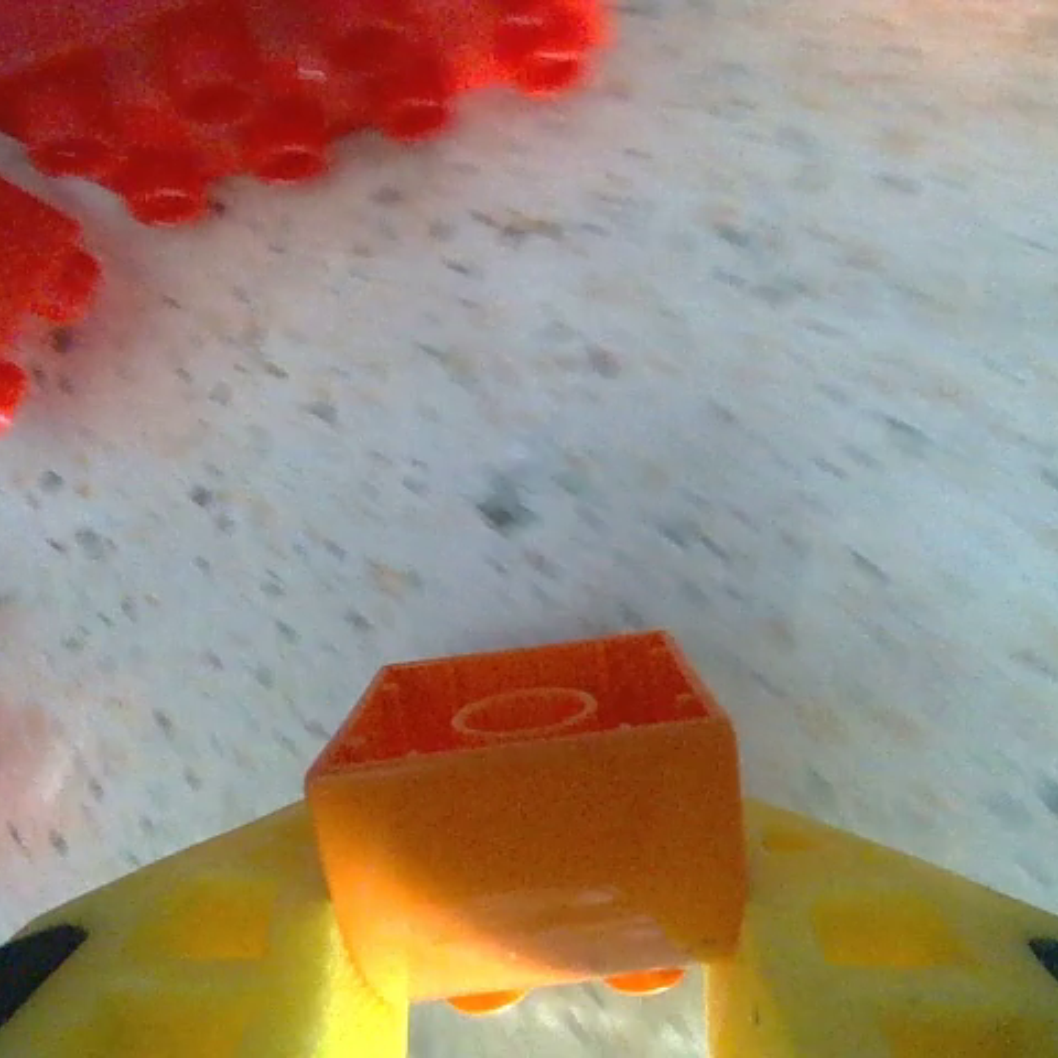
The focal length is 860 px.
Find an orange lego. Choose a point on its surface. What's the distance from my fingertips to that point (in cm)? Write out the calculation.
Where the fingertips would meet: at (553, 843), depth ≈ 9.3 cm
Orange lego: at (530, 810), depth ≈ 6.1 cm
Ahead = object depth - fingertip depth = 6.1 - 9.3 = -3.2 cm
Right of the fingertips ≈ -0.2 cm
Down from the fingertips ≈ -1.4 cm
Total distance = √(ahead² + right² + down²) = √((-3.2)² + (-0.2)² + (-1.4)²) = 3.5 cm
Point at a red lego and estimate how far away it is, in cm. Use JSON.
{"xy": [142, 98], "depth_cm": 8.3}
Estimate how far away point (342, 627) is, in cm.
10.8
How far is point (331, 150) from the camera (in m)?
0.107
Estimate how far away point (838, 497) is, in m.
0.099
